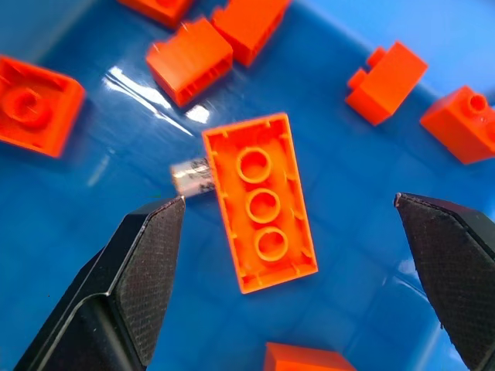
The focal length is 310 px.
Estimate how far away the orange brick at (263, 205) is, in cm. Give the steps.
Actual size ≈ 6.4 cm
Endpoints: (244, 122), (281, 282)
Size in pixels = √((281 - 244)² + (282 - 122)²) = 164 px
Depth = focal length × actual size / size in pixels = 310 × 6.4 / 164 = 12.1 cm
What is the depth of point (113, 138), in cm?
13.6
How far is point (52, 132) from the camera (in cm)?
12.1
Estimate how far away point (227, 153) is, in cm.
12.3
